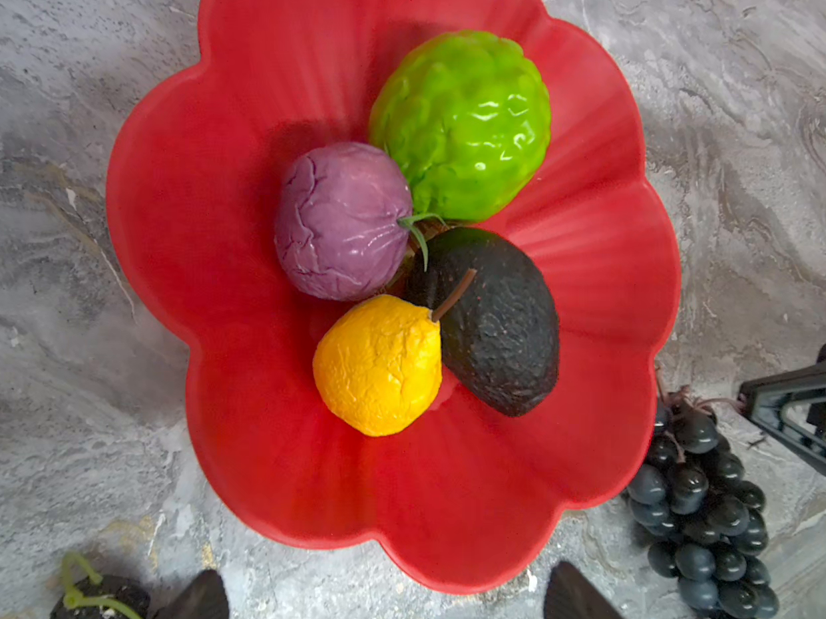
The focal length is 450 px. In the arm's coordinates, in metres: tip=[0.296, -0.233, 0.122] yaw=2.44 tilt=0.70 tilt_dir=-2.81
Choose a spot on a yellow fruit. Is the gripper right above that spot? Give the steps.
Yellow fruit: at (378, 357)
Going straight down, the gripper lands at: (306, 519)
Error right in the picture ≈ 0.026 m
Error up in the picture ≈ 0.052 m
Picture right, in the arm's axes = (cos(yaw), sin(yaw)) = (cos(2.44), sin(2.44)) = (-0.764, 0.645)
Picture up, in the arm's axes = (-sin(yaw), cos(yaw)) = (-0.645, -0.764)
Move = error right × picture right + error up × picture up = 0.026 × (-0.764, 0.645) + 0.052 × (-0.645, -0.764) = (-0.053, -0.023) m
New position = tip + move = (0.296, -0.233) + (-0.053, -0.023) = (0.243, -0.256) m
Length of the move = √((-0.053)² + (-0.023)²) = 0.058 m
Lined up (within 0.02 m)? 0.058 ≥ 0.02, so no
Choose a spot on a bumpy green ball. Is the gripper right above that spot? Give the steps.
Bumpy green ball: at (462, 116)
Going straight down, the gripper lands at: (306, 519)
Error right in the picture ≈ 0.051 m
Error up in the picture ≈ 0.135 m
Picture right, in the arm's axes = (cos(yaw), sin(yaw)) = (cos(2.44), sin(2.44)) = (-0.764, 0.645)
Picture up, in the arm's axes = (-sin(yaw), cos(yaw)) = (-0.645, -0.764)
Move = error right × picture right + error up × picture up = 0.051 × (-0.764, 0.645) + 0.135 × (-0.645, -0.764) = (-0.126, -0.070) m
New position = tip + move = (0.296, -0.233) + (-0.126, -0.070) = (0.170, -0.303) m
Length of the move = √((-0.126)² + (-0.070)²) = 0.144 m
Lined up (within 0.02 m)? 0.144 ≥ 0.02, so no
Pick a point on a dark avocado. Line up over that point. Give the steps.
Dark avocado: at (502, 324)
Going straight down, the gripper lands at: (306, 519)
Error right in the picture ≈ 0.078 m
Error up in the picture ≈ 0.064 m
Picture right, in the arm's axes = (cos(yaw), sin(yaw)) = (cos(2.44), sin(2.44)) = (-0.764, 0.645)
Picture up, in the arm's axes = (-sin(yaw), cos(yaw)) = (-0.645, -0.764)
Move = error right × picture right + error up × picture up = 0.078 × (-0.764, 0.645) + 0.064 × (-0.645, -0.764) = (-0.101, 0.001) m
New position = tip + move = (0.296, -0.233) + (-0.101, 0.001) = (0.195, -0.232) m
Length of the move = √((-0.101)² + 0.001²) = 0.101 m
Lined up to begin with (within 0.02 m)? 0.101 ≥ 0.02, so no
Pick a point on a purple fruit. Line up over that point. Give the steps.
Purple fruit: at (342, 224)
Going straight down, the gripper lands at: (306, 519)
Error right in the picture ≈ 0.009 m
Error up in the picture ≈ 0.094 m
Picture right, in the arm's axes = (cos(yaw), sin(yaw)) = (cos(2.44), sin(2.44)) = (-0.764, 0.645)
Picture up, in the arm's axes = (-sin(yaw), cos(yaw)) = (-0.645, -0.764)
Move = error right × picture right + error up × picture up = 0.009 × (-0.764, 0.645) + 0.094 × (-0.645, -0.764) = (-0.068, -0.066) m
New position = tip + move = (0.296, -0.233) + (-0.068, -0.066) = (0.228, -0.299) m
Length of the move = √((-0.068)² + (-0.066)²) = 0.095 m
Lined up to begin with (within 0.02 m)? 0.095 ≥ 0.02, so no
